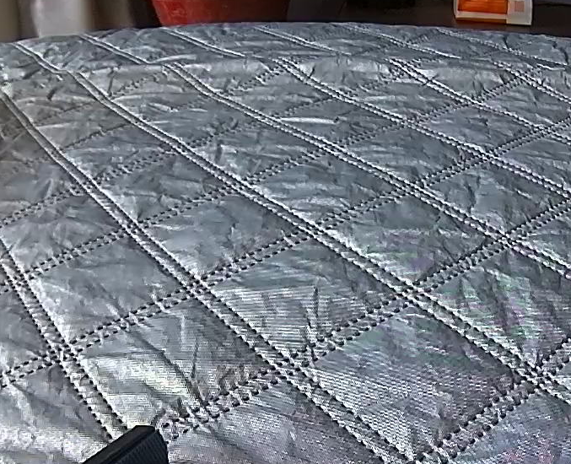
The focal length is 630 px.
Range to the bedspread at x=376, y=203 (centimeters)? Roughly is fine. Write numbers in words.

Twenty-six centimetres.

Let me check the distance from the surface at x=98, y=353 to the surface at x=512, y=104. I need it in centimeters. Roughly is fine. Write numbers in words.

Twenty-seven centimetres.

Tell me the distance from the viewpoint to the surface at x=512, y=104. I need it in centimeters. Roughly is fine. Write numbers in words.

Thirty-four centimetres.

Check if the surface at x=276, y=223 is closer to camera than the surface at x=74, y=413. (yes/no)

No.

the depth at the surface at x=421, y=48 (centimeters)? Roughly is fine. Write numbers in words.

Forty-three centimetres.

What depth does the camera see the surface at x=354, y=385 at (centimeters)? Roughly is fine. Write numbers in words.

Seventeen centimetres.

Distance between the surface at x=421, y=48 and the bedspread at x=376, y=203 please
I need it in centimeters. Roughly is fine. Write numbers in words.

Twenty-two centimetres.

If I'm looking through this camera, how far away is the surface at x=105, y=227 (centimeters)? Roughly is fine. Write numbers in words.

Twenty-six centimetres.

